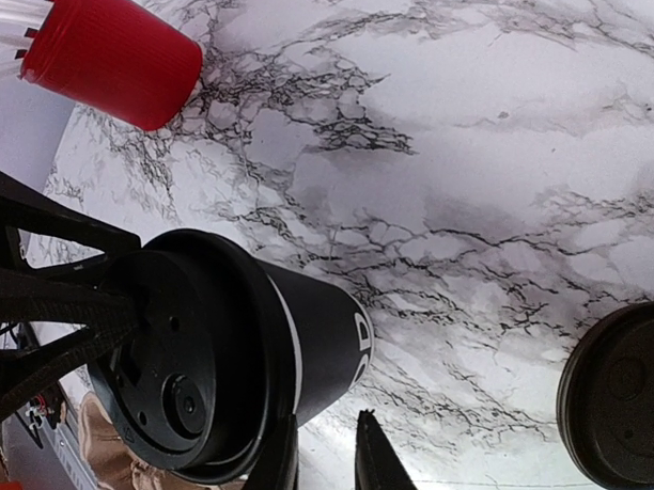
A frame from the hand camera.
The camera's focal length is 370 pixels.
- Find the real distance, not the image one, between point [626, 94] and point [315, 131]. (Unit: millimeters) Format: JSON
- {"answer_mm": 194}
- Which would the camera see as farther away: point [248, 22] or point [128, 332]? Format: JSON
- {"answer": "point [248, 22]"}
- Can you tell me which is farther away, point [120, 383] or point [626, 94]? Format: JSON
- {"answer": "point [626, 94]"}
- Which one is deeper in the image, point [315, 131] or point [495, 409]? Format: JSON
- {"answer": "point [315, 131]"}
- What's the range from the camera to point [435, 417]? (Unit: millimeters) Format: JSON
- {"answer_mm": 172}
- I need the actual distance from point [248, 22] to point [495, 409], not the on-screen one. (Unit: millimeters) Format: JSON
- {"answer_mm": 348}
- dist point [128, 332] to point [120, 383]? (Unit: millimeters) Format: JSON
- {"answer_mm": 24}
